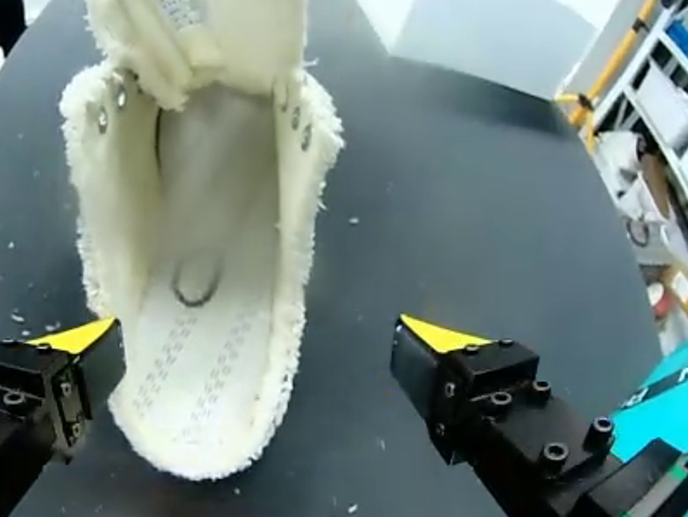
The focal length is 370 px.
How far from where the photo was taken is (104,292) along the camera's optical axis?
0.119 meters

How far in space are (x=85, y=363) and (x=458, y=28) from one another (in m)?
0.402

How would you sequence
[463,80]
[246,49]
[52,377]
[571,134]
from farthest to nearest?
[571,134], [463,80], [246,49], [52,377]

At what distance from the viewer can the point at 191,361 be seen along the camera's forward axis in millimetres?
143

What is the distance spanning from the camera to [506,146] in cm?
33.6

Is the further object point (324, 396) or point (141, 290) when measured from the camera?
point (324, 396)

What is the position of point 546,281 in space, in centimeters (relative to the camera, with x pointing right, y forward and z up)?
(16.7, 26.8, -2.5)

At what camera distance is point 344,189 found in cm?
23.7

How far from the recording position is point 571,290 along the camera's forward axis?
27.5 centimetres

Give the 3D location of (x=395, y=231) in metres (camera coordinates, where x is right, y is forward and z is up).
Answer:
(0.034, 0.237, 0.017)

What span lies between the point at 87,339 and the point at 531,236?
1.013 ft

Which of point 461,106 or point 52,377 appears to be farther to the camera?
point 461,106

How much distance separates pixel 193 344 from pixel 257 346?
0.028 m

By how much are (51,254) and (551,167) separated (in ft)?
1.471

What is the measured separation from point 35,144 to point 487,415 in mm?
271

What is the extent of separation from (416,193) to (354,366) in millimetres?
133

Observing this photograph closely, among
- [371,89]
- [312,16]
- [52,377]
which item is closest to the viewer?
[52,377]

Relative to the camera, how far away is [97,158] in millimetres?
100

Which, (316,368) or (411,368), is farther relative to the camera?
(316,368)

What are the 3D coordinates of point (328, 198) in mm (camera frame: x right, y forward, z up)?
(-10, 230, 38)

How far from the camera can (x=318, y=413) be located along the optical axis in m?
0.170

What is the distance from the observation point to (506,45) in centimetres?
34.5

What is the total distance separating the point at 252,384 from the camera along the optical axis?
5.66 inches
